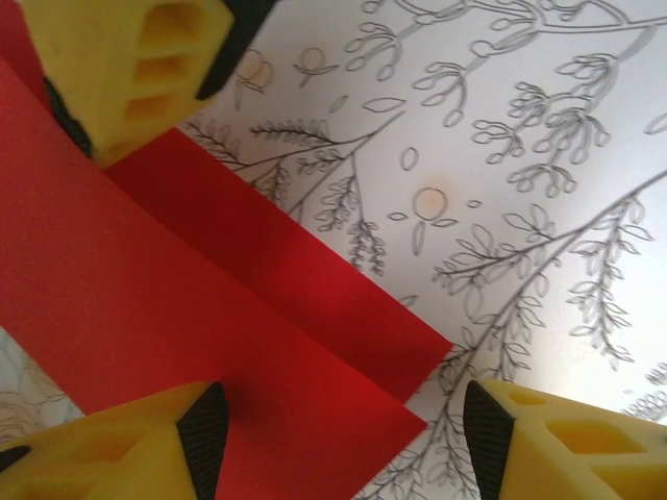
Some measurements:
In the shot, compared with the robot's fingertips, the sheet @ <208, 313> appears higher.
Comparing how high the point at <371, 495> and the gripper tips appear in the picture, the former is lower.
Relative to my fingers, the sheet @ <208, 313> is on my left.
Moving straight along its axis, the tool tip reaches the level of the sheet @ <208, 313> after 2.1 cm.
